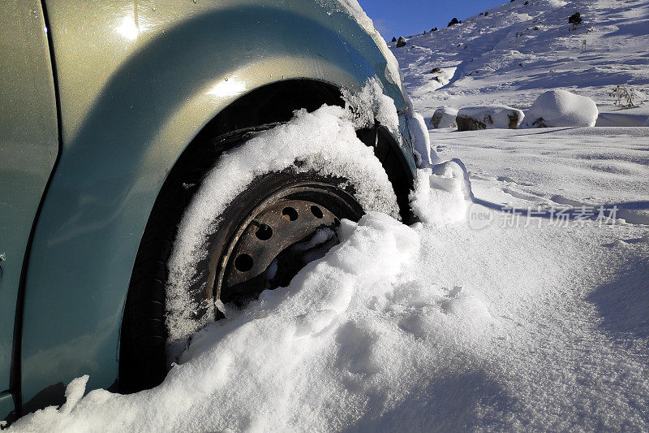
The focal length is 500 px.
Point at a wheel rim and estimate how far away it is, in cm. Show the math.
Location: (281, 238)
Opposite edges: (212, 292), (342, 189)
Size in pixels = √((342 − 212)² + (292 − 189)²) = 166 px
Physical size ≈ 36.1 cm
Depth = focal length × physical size / size in pixels = 500 × 36.1 / 166 = 108.7 cm
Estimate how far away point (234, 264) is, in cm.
104.7
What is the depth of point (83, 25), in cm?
78.4
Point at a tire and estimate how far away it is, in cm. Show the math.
Location: (228, 257)
Opposite edges: (121, 338), (384, 165)
Size in pixels = √((384 − 121)² + (338 − 165)²) = 315 px
Physical size ≈ 63.1 cm
Depth = focal length × physical size / size in pixels = 500 × 63.1 / 315 = 100.2 cm
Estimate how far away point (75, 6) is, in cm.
77.7
